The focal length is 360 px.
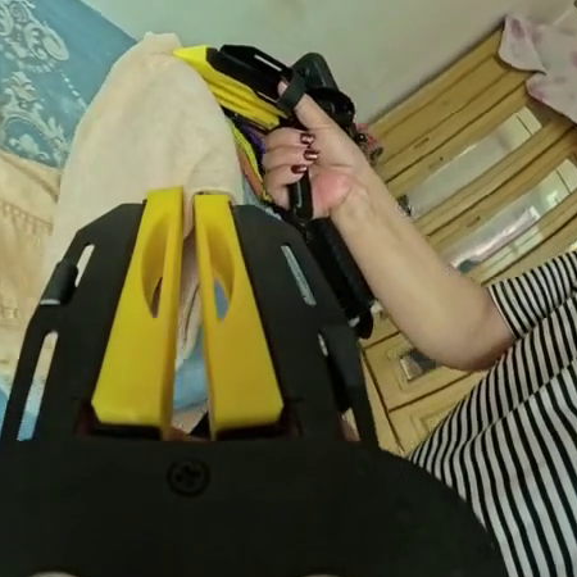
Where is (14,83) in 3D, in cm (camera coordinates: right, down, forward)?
(-45.0, -33.2, 41.1)

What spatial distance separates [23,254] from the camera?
1.083 feet

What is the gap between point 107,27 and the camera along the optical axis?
2.610 feet

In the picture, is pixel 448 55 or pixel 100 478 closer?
pixel 100 478

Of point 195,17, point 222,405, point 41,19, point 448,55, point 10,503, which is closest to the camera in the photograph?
point 10,503

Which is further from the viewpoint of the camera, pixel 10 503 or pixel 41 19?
pixel 41 19

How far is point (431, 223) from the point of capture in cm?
216.1

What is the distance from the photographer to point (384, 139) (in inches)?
86.98

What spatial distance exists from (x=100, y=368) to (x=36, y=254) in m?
0.378

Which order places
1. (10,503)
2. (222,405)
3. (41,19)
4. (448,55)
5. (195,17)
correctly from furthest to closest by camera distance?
(448,55), (195,17), (41,19), (222,405), (10,503)

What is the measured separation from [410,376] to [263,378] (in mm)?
2391

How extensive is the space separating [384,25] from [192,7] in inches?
40.81

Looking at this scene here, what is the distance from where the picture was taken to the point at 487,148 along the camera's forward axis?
2.047 metres

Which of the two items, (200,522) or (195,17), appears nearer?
(200,522)

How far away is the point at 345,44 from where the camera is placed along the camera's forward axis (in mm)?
1501

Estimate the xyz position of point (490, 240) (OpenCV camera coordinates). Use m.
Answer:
(1.243, -0.228, 2.066)

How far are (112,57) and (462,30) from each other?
2.136 m

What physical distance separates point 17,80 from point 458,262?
7.504 ft

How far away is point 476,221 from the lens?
2083 mm

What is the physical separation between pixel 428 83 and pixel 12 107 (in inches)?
98.03

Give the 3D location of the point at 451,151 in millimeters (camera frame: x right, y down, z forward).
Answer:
(1075, -790, 2105)

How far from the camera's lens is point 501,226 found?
203.9cm

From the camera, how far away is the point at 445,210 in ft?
7.003
